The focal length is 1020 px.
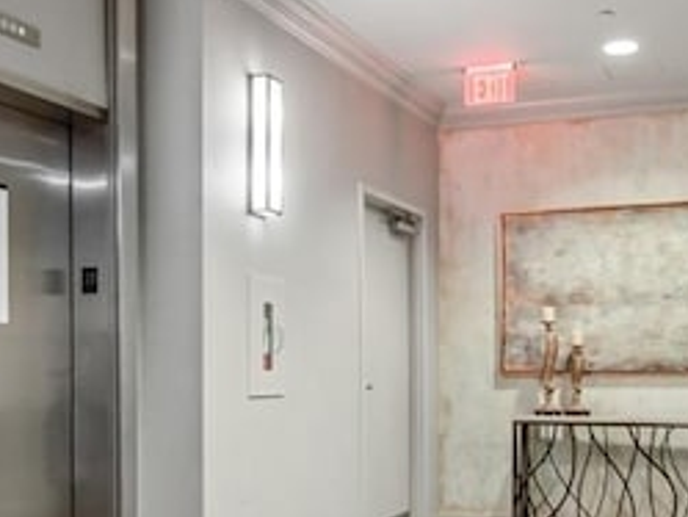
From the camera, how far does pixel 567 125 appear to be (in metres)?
6.09

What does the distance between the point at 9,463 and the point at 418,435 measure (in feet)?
9.92

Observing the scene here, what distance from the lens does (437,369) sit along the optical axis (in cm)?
629

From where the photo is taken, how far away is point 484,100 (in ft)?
17.6

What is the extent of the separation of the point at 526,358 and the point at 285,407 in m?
2.08

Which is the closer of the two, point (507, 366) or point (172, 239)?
point (172, 239)

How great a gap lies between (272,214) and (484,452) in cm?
252

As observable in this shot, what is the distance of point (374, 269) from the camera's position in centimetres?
569

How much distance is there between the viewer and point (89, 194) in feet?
12.9

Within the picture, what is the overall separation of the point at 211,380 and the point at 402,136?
2.41 m

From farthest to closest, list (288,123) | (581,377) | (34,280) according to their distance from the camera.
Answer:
(581,377) → (288,123) → (34,280)

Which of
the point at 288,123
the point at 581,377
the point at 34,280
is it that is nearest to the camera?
the point at 34,280

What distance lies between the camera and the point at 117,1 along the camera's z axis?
12.9ft

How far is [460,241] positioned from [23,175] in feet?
10.5

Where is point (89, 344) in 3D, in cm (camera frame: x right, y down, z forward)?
(-94, 33, 390)

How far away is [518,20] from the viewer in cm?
474

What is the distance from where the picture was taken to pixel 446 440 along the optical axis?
20.5ft

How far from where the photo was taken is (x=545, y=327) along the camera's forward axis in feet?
19.5

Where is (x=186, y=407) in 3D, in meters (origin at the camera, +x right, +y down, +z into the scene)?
(-0.59, 0.57, 3.90)

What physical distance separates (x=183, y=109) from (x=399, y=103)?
2.06 meters

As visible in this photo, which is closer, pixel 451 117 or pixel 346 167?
pixel 346 167

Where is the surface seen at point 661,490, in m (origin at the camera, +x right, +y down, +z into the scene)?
(1.83, 1.33, 5.62)

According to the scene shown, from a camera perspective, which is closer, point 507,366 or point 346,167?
point 346,167
